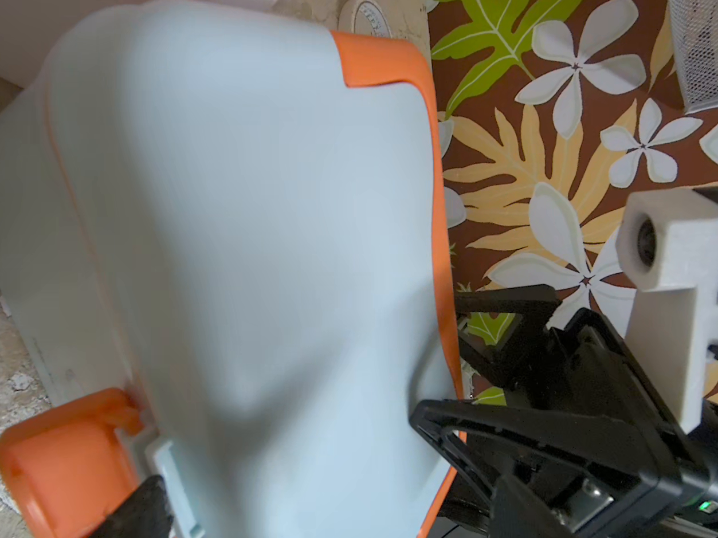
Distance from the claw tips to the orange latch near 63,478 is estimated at 0.069 metres.
